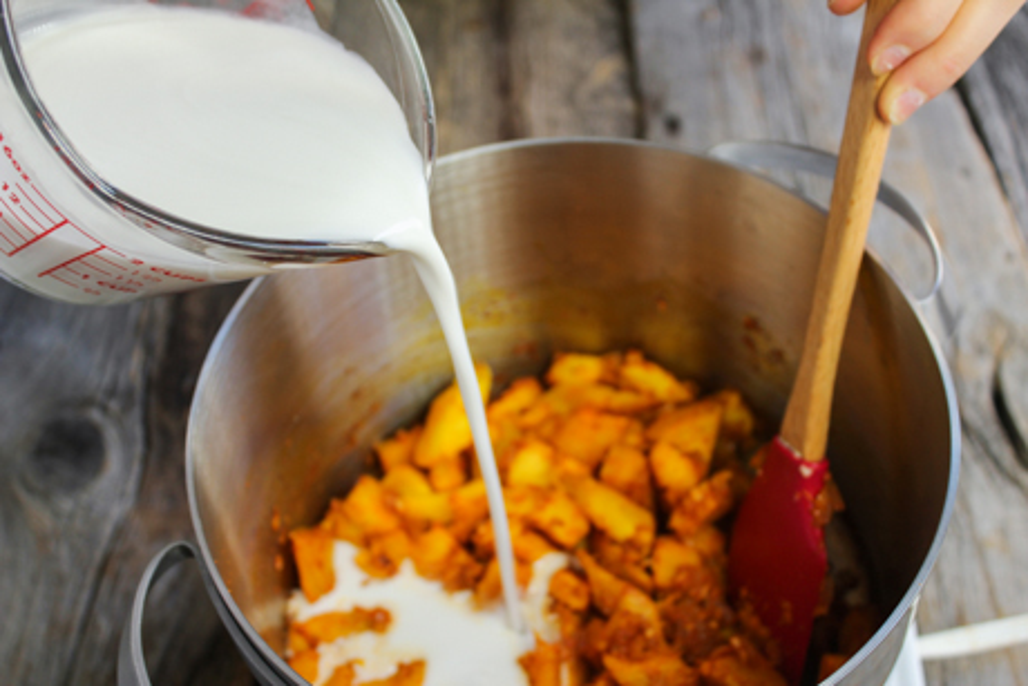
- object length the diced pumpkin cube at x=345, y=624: 0.029 meters
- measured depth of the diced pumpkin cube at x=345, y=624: 0.419 meters
